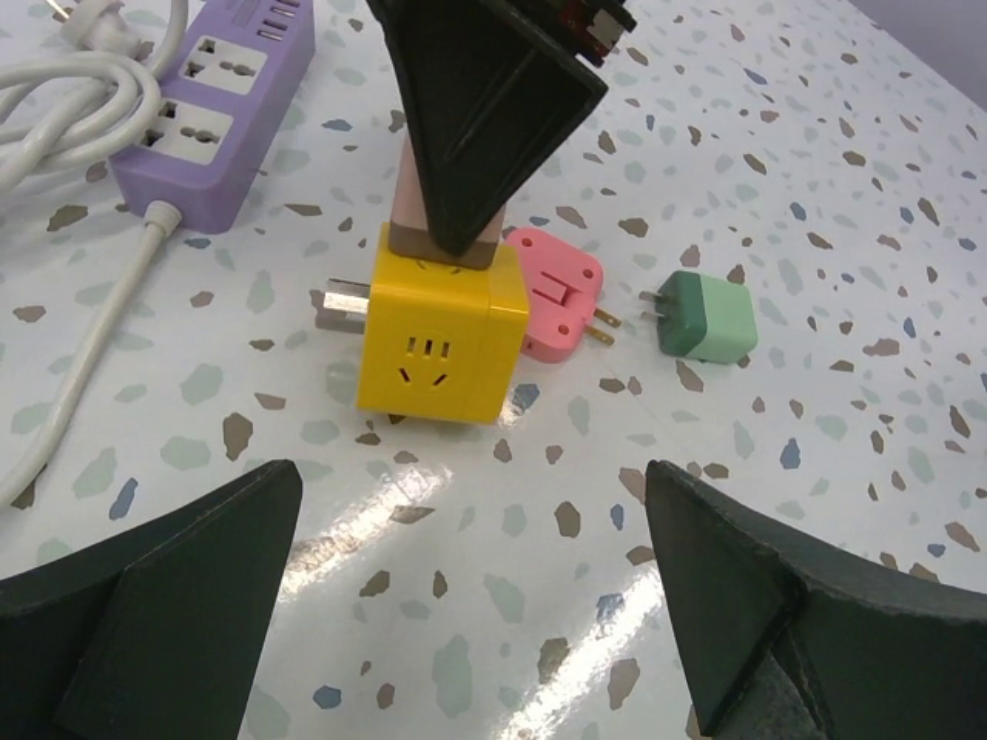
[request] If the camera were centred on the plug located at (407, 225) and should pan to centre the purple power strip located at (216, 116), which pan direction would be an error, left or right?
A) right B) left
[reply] A) right
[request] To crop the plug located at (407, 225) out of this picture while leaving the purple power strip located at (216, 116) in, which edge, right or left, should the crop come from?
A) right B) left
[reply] A) right
